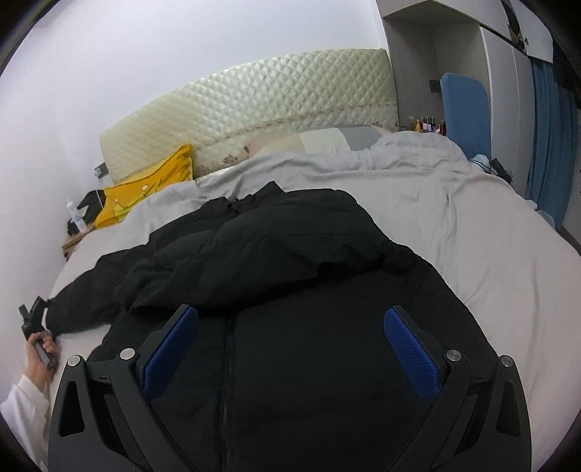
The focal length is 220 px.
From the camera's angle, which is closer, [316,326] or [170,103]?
[316,326]

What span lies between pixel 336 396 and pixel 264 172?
0.611 m

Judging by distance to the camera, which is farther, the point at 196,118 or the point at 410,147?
the point at 196,118

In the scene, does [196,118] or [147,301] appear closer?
[147,301]

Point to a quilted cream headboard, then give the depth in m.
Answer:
(254, 105), 0.950 m

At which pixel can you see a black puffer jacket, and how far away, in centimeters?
[291, 261], 27.4 centimeters

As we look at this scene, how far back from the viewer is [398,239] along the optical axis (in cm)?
38.7

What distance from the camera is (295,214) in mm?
310

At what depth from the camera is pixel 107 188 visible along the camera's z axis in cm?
96.5

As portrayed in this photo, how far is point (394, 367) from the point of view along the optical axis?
0.596ft

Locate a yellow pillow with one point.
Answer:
(145, 192)

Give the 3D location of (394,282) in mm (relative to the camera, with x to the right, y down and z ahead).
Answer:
(145, 55, 278)

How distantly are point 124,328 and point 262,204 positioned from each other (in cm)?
37.8

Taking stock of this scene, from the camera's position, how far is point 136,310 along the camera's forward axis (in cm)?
28.3

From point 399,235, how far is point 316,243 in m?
0.216

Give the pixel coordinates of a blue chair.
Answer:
(465,109)

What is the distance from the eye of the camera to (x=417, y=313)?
0.232 m

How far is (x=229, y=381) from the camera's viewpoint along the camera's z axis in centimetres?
19.1

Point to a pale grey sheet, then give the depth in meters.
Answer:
(454, 225), 0.365 meters

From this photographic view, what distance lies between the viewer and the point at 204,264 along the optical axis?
0.276 metres

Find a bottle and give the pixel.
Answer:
(76, 218)

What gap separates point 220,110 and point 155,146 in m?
0.407

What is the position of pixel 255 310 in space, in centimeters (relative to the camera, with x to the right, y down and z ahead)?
(-4.2, 8.7, 27.3)
